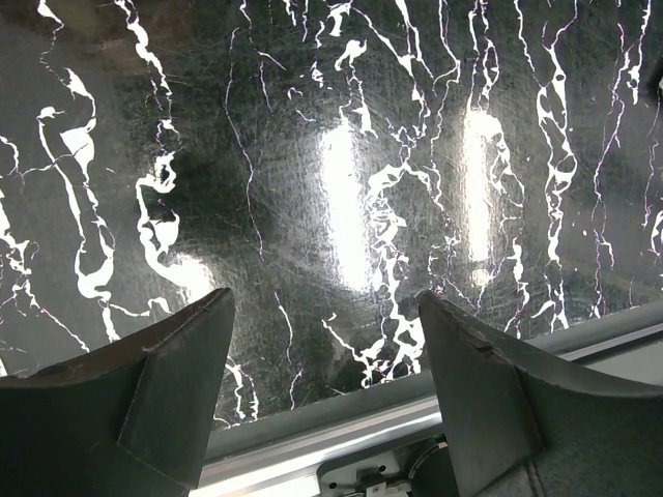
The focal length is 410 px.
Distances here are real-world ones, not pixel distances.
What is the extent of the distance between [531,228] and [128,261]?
277mm

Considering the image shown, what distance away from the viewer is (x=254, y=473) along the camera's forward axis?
0.291 meters

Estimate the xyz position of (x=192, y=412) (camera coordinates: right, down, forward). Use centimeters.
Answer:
(-3.8, 4.3, 10.8)

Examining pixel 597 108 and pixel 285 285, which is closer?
pixel 285 285

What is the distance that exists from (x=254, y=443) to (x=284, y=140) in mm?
213

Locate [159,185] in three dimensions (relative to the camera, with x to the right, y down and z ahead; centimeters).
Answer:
(-9.7, -3.7, 22.5)

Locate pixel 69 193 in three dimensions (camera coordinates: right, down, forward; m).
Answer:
(-0.140, -0.032, 0.214)

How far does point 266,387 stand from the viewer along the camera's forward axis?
276 mm

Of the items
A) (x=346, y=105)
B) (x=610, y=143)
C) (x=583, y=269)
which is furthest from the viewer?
(x=583, y=269)

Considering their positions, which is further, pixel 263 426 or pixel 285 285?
pixel 263 426

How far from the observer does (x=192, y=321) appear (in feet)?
0.359

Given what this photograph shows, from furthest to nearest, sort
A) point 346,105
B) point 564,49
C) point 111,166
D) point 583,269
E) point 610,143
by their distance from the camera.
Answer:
point 583,269 > point 610,143 > point 564,49 > point 346,105 > point 111,166

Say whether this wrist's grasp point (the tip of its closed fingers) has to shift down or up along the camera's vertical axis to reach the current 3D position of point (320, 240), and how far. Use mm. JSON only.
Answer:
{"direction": "up", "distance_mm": 27}

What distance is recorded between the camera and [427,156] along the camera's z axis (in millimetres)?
264

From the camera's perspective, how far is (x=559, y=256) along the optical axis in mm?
317

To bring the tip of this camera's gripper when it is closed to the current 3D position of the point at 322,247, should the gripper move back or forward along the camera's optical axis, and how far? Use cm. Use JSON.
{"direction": "forward", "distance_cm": 11.2}

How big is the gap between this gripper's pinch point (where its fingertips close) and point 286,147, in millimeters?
123

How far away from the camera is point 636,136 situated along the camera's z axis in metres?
0.306

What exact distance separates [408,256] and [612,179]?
17.9 centimetres

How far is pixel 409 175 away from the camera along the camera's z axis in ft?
0.867

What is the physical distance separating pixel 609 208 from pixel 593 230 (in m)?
0.021

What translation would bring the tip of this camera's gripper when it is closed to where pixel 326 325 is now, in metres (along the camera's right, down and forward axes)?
(-0.002, 0.031, 0.127)

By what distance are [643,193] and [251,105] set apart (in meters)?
0.315

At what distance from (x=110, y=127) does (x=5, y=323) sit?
4.86 inches

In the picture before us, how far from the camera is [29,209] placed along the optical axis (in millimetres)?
210

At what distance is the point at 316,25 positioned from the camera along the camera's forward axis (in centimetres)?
22.5

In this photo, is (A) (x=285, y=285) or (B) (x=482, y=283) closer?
(A) (x=285, y=285)
